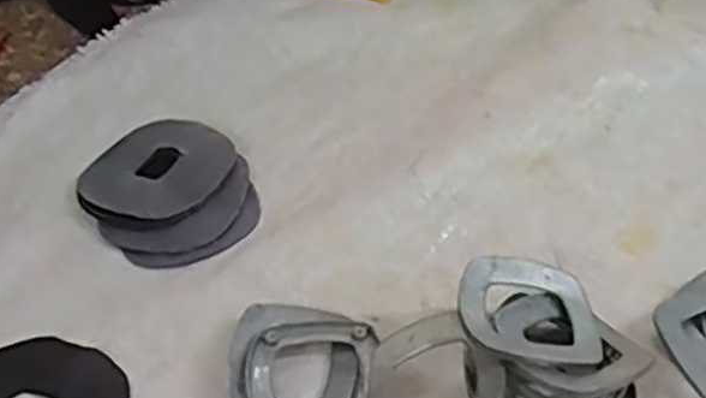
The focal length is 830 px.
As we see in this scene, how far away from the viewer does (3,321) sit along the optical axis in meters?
0.415

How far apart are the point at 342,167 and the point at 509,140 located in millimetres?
96

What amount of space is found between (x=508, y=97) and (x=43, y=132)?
28.0cm

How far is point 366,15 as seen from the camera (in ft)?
1.903

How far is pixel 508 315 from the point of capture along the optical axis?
355 mm

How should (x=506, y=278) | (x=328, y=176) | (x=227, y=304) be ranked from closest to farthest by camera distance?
(x=506, y=278) → (x=227, y=304) → (x=328, y=176)

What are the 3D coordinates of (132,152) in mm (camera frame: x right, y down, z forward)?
(-127, -27, 485)

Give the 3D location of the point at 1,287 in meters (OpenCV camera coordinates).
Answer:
(-0.179, 0.045, 0.434)

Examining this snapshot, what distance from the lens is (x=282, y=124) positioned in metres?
0.508

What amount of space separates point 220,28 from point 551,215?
0.876ft

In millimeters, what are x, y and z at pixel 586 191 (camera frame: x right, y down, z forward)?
(127, -4, 447)

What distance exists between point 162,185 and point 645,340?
0.265m

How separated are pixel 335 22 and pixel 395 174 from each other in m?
0.159

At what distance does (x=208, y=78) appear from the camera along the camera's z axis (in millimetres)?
536

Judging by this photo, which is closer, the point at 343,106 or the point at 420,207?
the point at 420,207

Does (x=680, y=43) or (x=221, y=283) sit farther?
(x=680, y=43)

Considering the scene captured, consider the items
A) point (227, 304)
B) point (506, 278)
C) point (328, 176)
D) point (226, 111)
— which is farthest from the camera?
point (226, 111)

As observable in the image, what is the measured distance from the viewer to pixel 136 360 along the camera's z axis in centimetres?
39.5

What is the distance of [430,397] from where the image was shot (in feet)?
1.247

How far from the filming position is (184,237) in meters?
0.441

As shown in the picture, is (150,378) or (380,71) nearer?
(150,378)

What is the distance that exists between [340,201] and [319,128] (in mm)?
68

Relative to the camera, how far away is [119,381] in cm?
38.7
